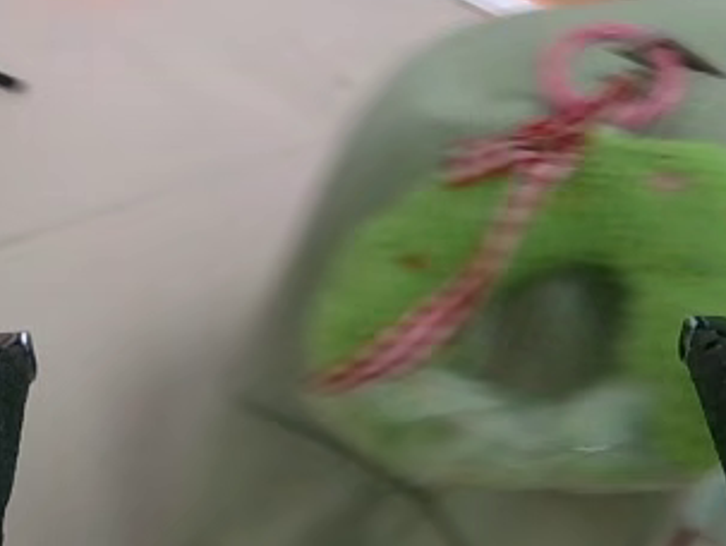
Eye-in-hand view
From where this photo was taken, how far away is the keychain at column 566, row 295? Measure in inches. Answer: Somewhere near 5.8 inches.
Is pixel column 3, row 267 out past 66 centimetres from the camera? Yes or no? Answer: No.
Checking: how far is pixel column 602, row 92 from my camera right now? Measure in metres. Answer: It's about 0.170 metres away.
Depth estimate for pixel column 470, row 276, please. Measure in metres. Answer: Around 0.150 metres.
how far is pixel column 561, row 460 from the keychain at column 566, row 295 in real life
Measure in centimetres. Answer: Roughly 2.5 centimetres in a straight line.
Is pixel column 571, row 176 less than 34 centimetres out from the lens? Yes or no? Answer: Yes.
